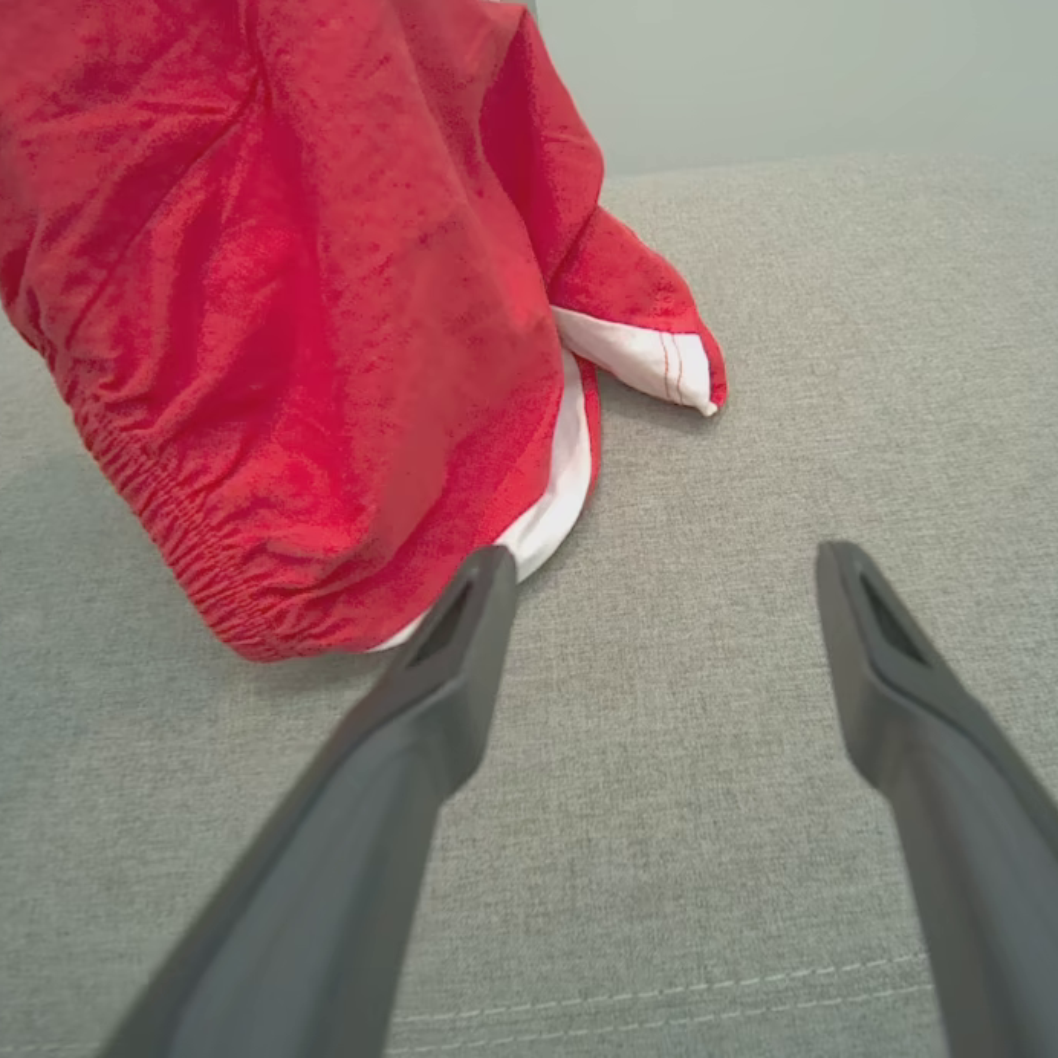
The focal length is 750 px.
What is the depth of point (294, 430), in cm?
20.6
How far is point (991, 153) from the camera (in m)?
0.50
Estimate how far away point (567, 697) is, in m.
0.23
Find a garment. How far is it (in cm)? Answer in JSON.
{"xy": [288, 234], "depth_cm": 19.5}
